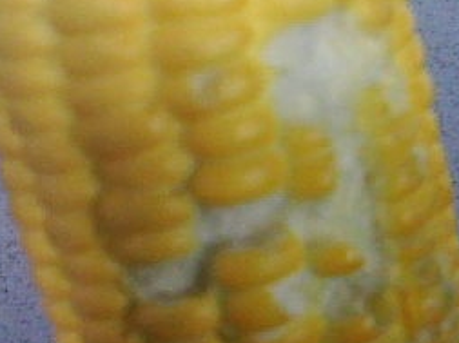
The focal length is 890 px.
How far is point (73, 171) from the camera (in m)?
0.079
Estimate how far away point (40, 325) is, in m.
0.431
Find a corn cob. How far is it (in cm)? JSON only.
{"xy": [185, 24], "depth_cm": 7.5}
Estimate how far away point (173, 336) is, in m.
0.083
